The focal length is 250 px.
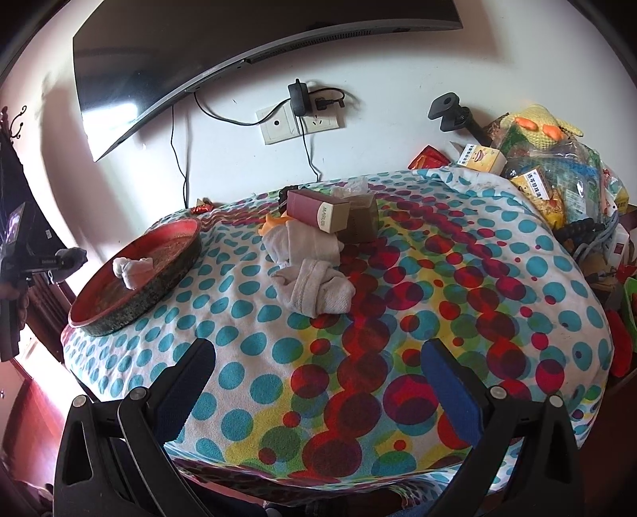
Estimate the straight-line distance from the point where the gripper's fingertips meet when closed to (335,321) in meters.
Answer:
0.065

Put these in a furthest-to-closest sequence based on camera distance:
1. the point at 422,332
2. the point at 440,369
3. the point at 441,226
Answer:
the point at 441,226
the point at 422,332
the point at 440,369

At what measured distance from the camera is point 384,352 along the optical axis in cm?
15.7

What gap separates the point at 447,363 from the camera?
0.083 m

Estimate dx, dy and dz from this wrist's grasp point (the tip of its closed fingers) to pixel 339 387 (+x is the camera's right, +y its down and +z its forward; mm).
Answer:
(13, 39, 15)

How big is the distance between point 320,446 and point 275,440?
0.093 ft

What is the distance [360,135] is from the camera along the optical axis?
456 mm

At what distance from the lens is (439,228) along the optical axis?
0.856 ft

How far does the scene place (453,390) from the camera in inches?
2.88

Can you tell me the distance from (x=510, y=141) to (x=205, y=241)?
612mm

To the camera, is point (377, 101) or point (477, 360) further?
point (377, 101)

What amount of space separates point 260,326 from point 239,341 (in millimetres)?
23

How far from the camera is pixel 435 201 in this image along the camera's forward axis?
0.323 meters

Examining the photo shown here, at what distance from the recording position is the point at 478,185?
1.012 feet

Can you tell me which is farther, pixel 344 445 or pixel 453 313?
pixel 453 313

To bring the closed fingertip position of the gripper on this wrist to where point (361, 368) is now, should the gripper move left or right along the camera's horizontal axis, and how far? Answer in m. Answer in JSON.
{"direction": "right", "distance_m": 0.028}

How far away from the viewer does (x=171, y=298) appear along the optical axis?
0.920ft

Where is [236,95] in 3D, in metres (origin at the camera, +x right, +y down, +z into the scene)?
(-0.181, -0.392, 0.424)

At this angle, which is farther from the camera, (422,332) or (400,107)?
(400,107)

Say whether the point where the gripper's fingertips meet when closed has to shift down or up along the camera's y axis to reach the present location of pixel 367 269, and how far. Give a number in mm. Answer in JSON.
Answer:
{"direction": "up", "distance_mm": 37}

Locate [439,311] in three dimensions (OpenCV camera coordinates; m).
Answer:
(0.093, 0.031, 0.169)

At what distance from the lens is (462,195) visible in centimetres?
32.6

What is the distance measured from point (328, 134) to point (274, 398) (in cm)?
49.5

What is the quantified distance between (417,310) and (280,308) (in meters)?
0.120

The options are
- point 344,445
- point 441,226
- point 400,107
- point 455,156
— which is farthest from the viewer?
point 455,156

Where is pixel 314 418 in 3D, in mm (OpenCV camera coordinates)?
(-2, 90, 130)

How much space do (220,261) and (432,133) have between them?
0.483 meters
